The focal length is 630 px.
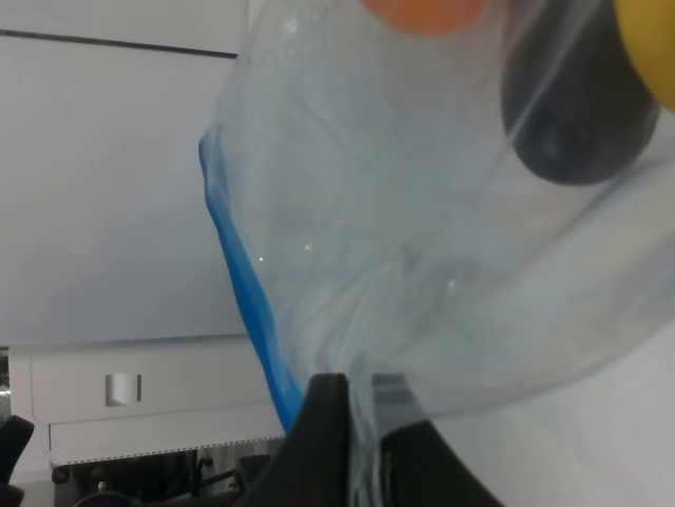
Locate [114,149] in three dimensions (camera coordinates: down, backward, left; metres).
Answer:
(-0.138, -0.821, 0.283)

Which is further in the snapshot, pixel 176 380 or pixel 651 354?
pixel 176 380

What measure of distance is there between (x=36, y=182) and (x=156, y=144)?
155mm

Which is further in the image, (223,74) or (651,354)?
(223,74)

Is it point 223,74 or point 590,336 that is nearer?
point 590,336

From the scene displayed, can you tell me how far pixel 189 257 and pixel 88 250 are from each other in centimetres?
13.4

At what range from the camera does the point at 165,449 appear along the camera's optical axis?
159.5 centimetres

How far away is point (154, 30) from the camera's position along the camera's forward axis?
30.37 inches

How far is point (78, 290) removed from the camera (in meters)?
0.89

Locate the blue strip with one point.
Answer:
(245, 301)

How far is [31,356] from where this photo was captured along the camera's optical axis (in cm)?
141.1

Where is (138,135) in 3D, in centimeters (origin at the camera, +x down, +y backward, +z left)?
(-15.7, -82.3, 25.3)

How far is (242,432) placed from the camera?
1634 mm

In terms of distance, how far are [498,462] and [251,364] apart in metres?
1.25

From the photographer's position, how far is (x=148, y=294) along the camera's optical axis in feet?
3.02

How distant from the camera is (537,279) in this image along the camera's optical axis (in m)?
0.32

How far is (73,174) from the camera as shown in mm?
819

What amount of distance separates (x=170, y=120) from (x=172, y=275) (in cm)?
22.3
